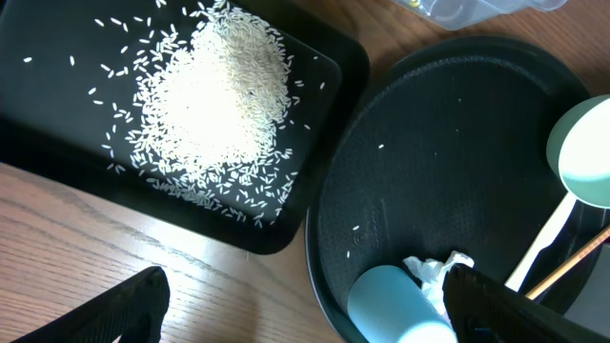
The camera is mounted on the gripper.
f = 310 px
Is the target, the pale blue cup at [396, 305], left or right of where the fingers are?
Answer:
Right.
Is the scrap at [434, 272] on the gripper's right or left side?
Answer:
Right.
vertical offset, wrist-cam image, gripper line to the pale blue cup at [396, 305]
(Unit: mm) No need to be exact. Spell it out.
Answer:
Down one hundred thirty-six millimetres.
